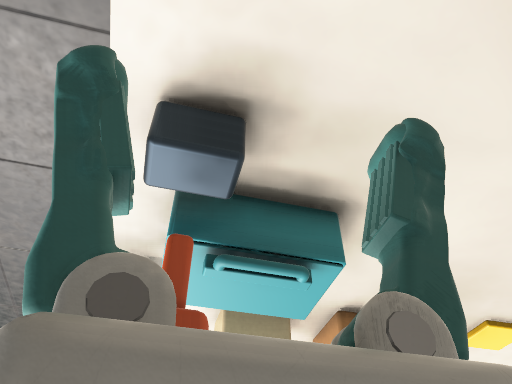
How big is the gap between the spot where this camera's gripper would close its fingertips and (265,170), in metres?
0.252

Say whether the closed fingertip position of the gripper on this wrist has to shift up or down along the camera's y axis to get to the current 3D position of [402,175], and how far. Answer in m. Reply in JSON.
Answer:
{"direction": "down", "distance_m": 0.018}

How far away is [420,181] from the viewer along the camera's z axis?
0.347 feet

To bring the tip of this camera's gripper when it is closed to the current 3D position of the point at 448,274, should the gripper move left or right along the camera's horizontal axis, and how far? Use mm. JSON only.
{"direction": "right", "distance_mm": 40}

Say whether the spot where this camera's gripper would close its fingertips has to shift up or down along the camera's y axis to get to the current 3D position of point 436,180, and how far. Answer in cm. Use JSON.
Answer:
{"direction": "down", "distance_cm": 1.9}

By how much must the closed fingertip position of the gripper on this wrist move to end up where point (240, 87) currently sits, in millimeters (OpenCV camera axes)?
(-12, -55, 190)

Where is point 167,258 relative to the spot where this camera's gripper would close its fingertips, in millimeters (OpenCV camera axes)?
(-57, 65, 146)

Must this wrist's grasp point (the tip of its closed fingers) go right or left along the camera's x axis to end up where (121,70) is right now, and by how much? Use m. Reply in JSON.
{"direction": "left", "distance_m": 0.034}

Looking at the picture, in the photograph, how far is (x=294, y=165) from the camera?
368 mm

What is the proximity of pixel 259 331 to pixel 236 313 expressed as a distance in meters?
0.036

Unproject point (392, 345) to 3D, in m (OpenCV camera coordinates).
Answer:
(0.023, 0.026, 0.071)

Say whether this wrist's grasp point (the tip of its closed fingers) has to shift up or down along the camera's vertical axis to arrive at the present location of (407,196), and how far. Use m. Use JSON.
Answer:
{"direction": "down", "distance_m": 0.023}

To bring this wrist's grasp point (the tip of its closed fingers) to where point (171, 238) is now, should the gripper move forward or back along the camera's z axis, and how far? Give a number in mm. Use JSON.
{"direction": "forward", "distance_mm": 157}

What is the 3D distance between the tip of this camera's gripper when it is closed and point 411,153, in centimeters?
4.3

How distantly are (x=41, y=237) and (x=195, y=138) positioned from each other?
9.02 inches

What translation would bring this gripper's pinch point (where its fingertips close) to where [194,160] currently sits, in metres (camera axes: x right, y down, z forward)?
(-0.044, 0.000, 0.175)

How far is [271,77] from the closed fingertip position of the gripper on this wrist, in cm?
19.3

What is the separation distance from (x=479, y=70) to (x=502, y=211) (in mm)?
175

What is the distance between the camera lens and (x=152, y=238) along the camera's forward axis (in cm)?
44.7

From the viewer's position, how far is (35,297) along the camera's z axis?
64 mm
